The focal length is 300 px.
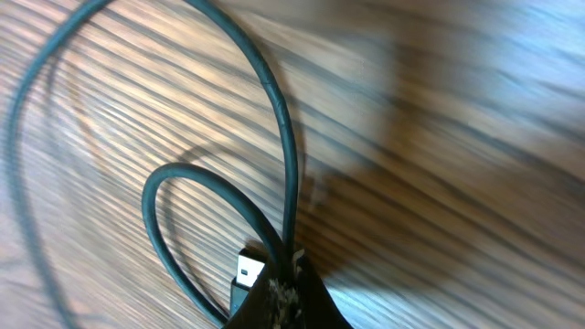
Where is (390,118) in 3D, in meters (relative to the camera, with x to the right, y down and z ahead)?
(0.024, -0.011, 0.072)

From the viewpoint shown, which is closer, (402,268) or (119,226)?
(402,268)

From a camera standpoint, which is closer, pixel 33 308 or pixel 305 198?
pixel 305 198

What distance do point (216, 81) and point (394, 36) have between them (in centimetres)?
5.0

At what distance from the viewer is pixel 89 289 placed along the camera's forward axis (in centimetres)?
15.2

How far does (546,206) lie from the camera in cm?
6.6

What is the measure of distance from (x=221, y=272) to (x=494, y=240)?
8.9 cm

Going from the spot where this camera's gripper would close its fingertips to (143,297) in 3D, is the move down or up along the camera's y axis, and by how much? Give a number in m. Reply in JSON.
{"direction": "down", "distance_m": 0.028}

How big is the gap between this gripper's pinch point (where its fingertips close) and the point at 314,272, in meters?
0.019

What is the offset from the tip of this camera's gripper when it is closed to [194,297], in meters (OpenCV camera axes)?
(-0.038, 0.019, 0.022)

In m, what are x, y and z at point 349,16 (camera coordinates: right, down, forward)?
(0.013, -0.035, 0.069)

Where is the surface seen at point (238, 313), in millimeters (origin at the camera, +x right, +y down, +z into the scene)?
(-11, 30, 59)

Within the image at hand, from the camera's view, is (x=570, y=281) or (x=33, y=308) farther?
(x=33, y=308)

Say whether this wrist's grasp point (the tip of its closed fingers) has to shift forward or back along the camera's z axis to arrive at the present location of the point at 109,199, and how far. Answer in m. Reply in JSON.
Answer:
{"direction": "forward", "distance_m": 0.028}

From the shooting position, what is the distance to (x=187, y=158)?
0.329 feet

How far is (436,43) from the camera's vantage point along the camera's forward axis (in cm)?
6.4

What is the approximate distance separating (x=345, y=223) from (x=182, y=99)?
6.3 cm

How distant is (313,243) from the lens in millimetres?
92

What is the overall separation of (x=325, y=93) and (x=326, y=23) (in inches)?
0.66

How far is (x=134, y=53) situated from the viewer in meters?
0.095

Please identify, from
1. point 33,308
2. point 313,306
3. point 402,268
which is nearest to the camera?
point 313,306

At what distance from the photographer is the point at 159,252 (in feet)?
0.376

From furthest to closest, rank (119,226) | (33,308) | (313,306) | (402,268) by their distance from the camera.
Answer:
(33,308)
(119,226)
(402,268)
(313,306)

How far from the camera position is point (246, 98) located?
85 millimetres

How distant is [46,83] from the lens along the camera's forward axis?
0.115 metres

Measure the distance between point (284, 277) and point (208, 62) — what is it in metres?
0.064

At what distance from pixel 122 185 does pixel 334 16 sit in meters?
0.101
